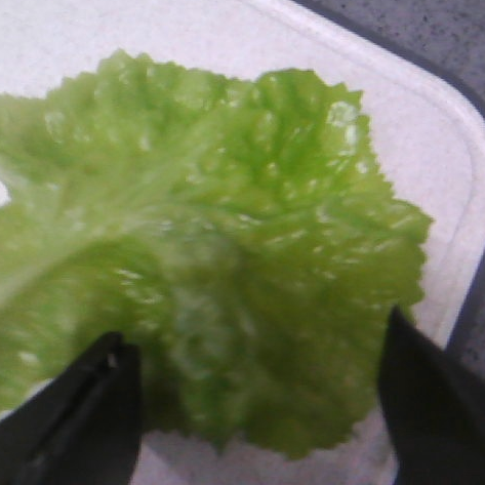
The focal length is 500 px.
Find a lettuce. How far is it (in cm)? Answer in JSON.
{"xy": [189, 259], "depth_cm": 12.0}
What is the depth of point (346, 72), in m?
0.173
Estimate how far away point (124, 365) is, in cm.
10.4
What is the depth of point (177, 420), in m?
0.121
